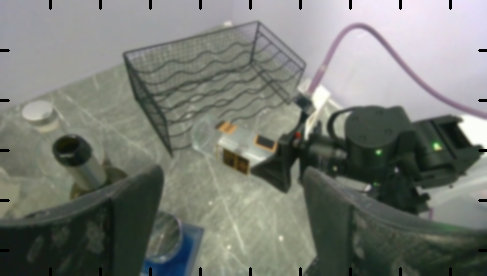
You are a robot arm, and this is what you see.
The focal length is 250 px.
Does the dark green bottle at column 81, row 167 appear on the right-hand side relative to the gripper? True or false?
false
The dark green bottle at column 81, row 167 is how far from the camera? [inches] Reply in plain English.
The dark green bottle at column 81, row 167 sits 9.3 in from the camera.
